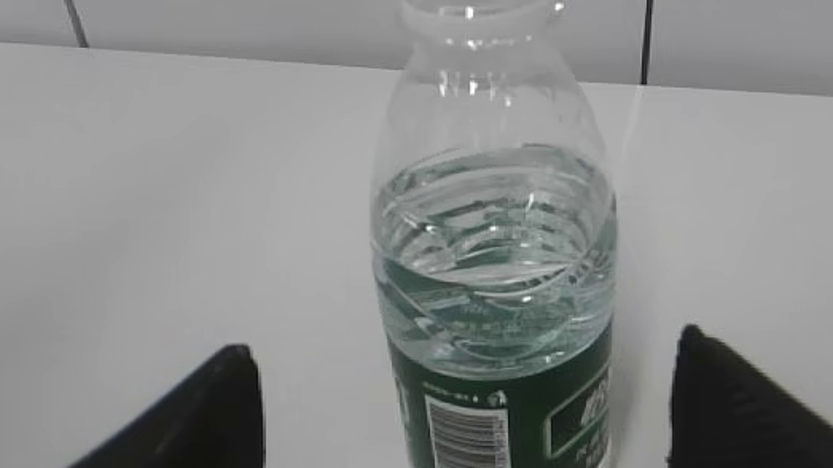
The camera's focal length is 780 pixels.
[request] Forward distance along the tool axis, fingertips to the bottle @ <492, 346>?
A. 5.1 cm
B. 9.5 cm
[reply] A. 5.1 cm
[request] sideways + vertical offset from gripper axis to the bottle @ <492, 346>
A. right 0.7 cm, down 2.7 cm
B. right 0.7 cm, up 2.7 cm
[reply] A. right 0.7 cm, down 2.7 cm
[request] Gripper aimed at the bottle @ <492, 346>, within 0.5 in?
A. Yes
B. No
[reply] B. No
